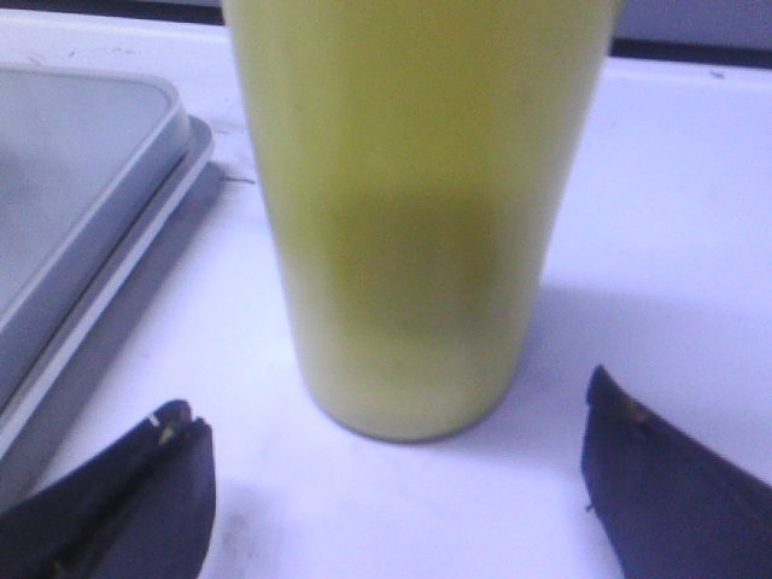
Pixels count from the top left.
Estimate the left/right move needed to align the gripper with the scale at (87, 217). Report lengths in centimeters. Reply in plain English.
The lateral offset of the scale at (87, 217) from the gripper fingertips is 8 cm to the left.
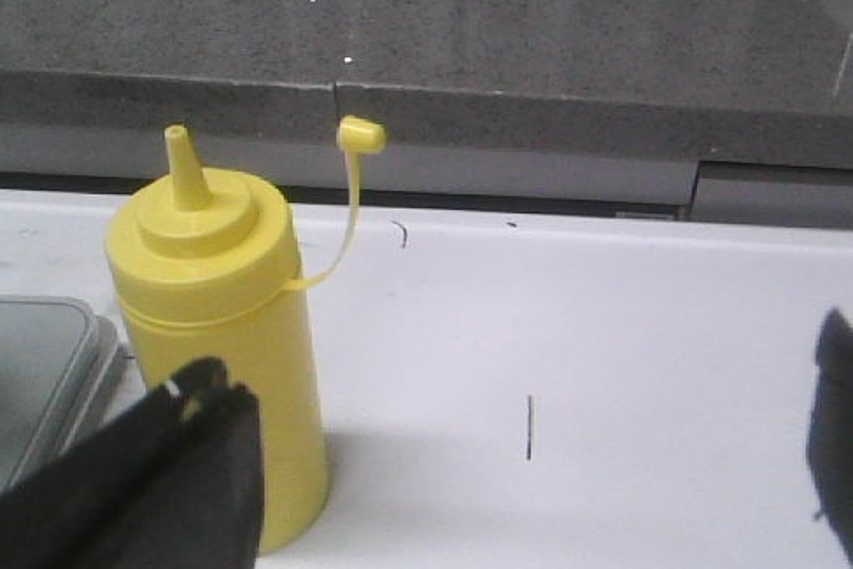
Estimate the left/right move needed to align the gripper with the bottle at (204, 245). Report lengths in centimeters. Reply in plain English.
The lateral offset of the bottle at (204, 245) from the gripper fingertips is 10 cm to the left.
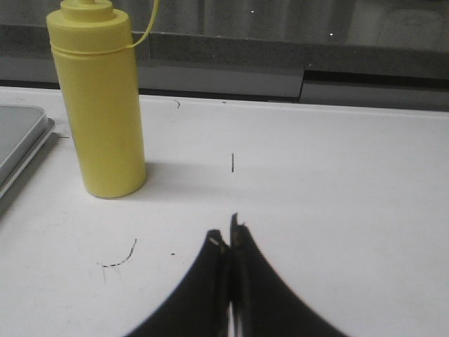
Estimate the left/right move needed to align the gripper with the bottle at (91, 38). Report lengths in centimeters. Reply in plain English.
The lateral offset of the bottle at (91, 38) from the gripper fingertips is 10 cm to the left.
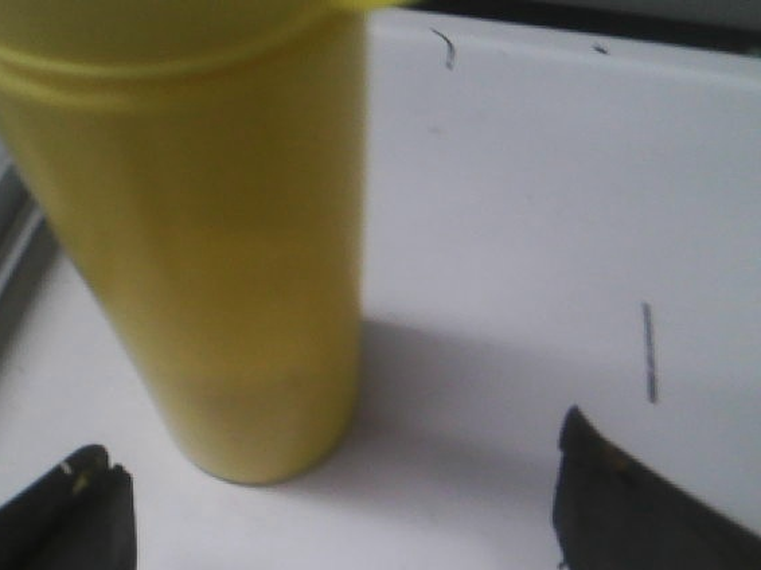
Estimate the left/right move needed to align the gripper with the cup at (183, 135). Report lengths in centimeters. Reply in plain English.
The lateral offset of the cup at (183, 135) from the gripper fingertips is 2 cm to the left.
